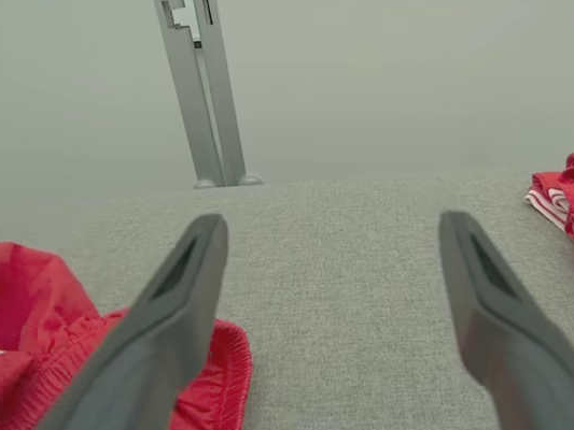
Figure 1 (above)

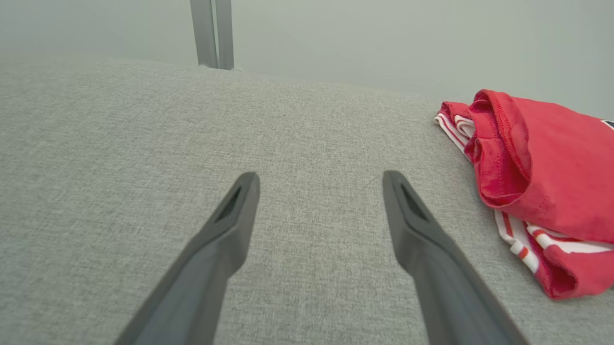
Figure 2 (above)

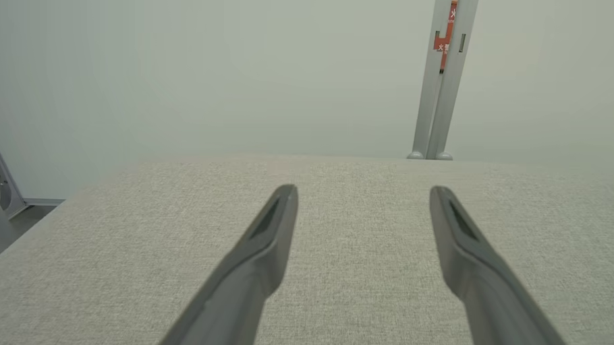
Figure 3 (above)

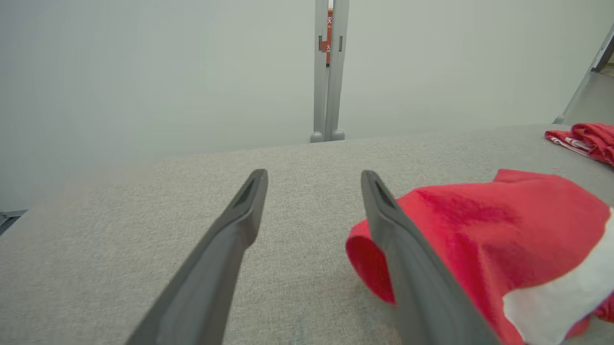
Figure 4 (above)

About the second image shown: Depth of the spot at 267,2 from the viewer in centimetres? I'd say 55.4cm.
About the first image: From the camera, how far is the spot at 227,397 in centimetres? It's 25.3cm away.
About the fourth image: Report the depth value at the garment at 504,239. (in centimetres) 13.5cm.
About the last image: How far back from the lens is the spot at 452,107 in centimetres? The camera is 75.1cm from the spot at 452,107.
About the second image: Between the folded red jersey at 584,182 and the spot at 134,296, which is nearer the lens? The spot at 134,296 is closer.
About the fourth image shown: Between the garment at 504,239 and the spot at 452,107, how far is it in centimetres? About 75.0cm, straight-line.
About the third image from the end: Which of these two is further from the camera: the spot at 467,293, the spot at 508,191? Looks like the spot at 508,191.
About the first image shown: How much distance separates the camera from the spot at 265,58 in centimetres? The depth is 71.3cm.
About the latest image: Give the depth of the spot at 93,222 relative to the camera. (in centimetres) That's 25.1cm.
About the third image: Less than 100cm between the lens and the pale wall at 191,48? Yes
